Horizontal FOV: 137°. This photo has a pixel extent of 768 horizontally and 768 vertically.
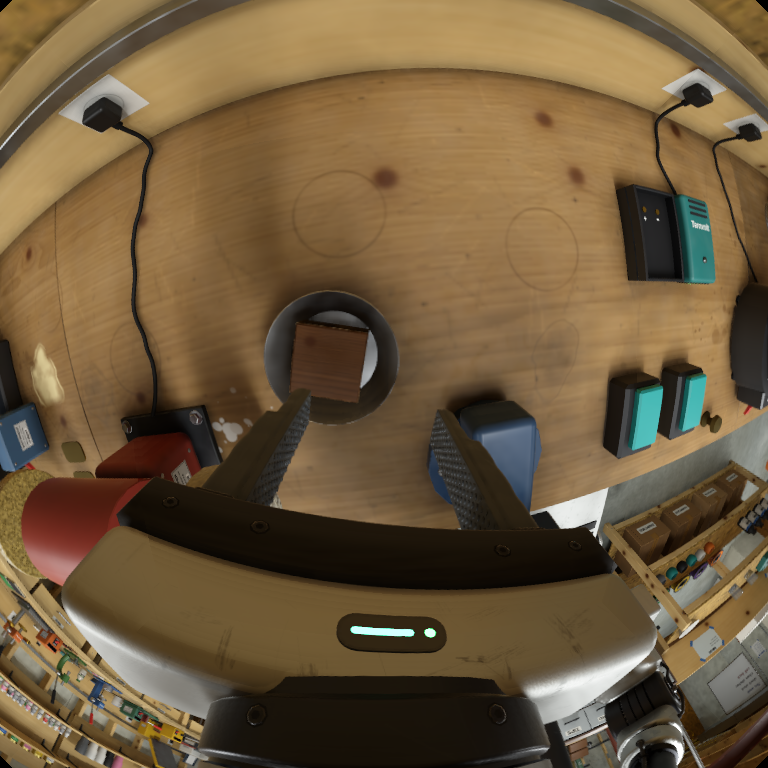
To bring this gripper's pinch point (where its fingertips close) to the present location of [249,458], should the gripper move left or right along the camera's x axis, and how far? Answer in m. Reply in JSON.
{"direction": "left", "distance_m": 0.042}

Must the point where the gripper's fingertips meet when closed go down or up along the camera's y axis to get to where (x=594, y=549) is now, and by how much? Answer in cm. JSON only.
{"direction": "down", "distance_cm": 2.6}

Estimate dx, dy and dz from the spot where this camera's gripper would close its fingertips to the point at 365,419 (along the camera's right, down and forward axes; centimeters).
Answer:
(-1.4, 2.0, 16.8)

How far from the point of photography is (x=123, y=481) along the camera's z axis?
8.28 inches

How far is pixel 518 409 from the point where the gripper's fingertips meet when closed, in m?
0.182

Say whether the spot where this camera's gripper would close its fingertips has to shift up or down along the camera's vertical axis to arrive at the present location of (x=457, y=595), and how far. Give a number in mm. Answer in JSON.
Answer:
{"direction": "down", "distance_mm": 21}

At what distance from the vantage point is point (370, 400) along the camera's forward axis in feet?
1.127

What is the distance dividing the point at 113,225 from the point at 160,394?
25.2cm

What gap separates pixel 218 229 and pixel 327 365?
0.211 meters

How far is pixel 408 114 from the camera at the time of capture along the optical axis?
10.96 inches

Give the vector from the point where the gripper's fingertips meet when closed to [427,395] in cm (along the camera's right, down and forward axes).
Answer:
(5.8, -0.8, 16.2)

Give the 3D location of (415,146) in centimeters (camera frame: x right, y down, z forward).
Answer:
(3.5, -26.5, 29.1)

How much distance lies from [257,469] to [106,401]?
45.4 centimetres

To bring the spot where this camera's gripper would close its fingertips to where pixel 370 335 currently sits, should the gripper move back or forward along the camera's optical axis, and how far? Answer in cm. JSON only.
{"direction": "forward", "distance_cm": 14.0}

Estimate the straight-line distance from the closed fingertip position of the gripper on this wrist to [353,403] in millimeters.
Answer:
148

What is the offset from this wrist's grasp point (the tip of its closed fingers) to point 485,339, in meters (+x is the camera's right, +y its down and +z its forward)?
(0.123, -0.072, 0.146)

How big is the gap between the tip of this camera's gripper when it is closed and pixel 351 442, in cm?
18.5

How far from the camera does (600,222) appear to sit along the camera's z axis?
1.028 feet

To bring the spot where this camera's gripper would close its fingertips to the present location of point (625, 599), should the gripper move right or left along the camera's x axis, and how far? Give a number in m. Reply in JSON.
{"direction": "right", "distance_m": 0.065}

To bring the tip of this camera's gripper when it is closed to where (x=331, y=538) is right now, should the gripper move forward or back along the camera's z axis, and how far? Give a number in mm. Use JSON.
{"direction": "back", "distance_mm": 141}
